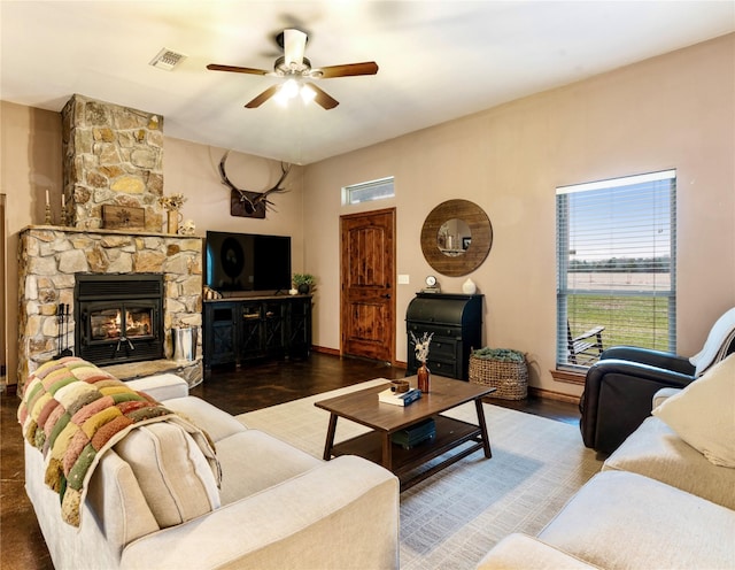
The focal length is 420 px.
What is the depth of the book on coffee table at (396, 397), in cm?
246.5
